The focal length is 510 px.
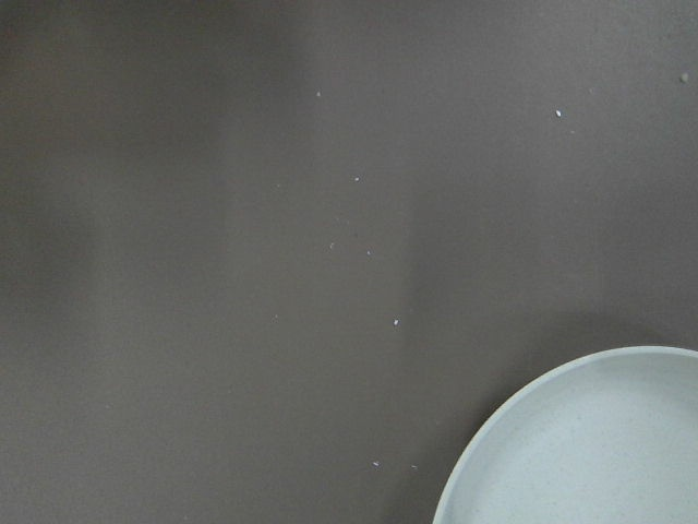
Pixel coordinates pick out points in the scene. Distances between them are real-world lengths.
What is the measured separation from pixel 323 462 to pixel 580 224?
170 millimetres

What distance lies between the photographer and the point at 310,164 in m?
0.245

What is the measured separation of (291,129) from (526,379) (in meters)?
0.166

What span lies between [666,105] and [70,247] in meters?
0.302

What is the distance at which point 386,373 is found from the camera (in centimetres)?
24.1

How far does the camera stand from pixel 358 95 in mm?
249

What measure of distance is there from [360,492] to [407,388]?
0.053 m

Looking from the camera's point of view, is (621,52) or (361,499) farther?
(621,52)

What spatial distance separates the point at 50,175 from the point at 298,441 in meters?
0.170

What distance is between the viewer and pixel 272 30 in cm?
24.9

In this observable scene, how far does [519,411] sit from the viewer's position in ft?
0.743

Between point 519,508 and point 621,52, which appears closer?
point 519,508

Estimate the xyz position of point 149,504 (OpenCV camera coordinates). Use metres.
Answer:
(-0.091, 0.109, 0.230)

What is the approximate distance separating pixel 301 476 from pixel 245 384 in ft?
0.163

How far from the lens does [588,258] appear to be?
0.251 m

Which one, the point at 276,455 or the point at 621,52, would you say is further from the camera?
the point at 621,52

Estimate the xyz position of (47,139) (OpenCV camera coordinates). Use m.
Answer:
(-0.142, -0.059, 0.238)

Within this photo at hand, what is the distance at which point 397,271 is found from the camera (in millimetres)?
245

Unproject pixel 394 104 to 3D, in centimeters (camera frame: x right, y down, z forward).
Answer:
(2.2, -7.9, 25.0)

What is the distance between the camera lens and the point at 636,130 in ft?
0.842

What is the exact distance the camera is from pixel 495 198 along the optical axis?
0.820 feet
